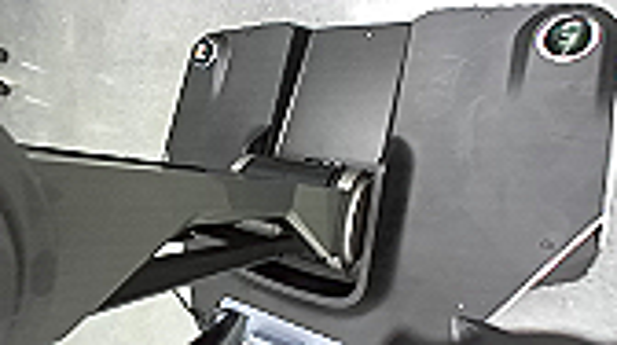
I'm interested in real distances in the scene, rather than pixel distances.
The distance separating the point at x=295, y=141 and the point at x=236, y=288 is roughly 24.3 cm.
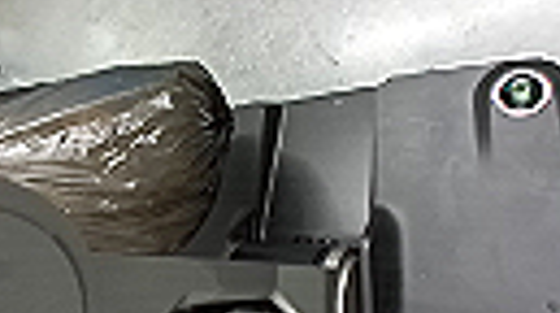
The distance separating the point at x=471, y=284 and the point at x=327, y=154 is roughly 27.3 cm.
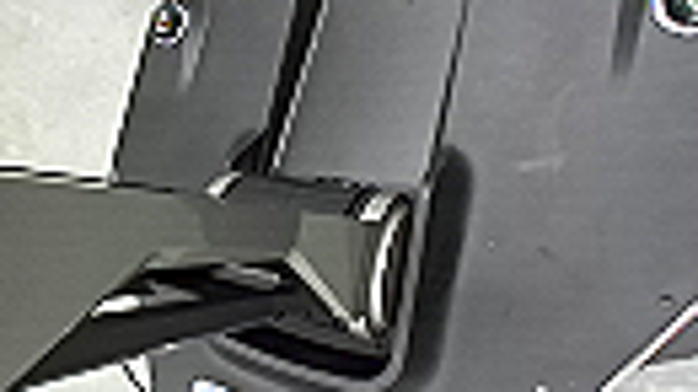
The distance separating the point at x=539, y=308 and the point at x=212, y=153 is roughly 37.4 cm.
